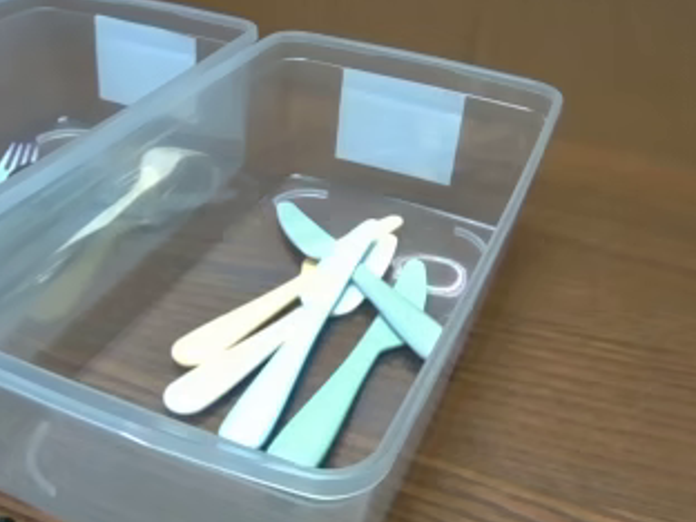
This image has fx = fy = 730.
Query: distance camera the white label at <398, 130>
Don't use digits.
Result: Forty-seven centimetres
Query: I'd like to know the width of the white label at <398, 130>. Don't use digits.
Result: Eight centimetres
